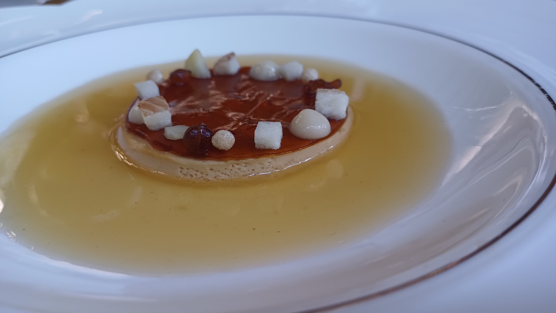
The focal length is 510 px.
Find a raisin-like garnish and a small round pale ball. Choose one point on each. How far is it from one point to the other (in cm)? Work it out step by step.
Raisin-like garnish: pixel (320, 86), depth ≈ 17.3 cm
Small round pale ball: pixel (310, 125), depth ≈ 15.4 cm
Gap across the image ≈ 1.5 cm
Depth gap = 17.3 - 15.4 = 1.9 cm
Straight-line distance = sqrt(gap across the image^2 + depth gap^2) = sqrt(1.5^2 + 1.9^2) = 2.4 cm
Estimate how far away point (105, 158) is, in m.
0.16
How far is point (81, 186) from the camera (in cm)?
15.1
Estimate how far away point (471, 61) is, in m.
0.18
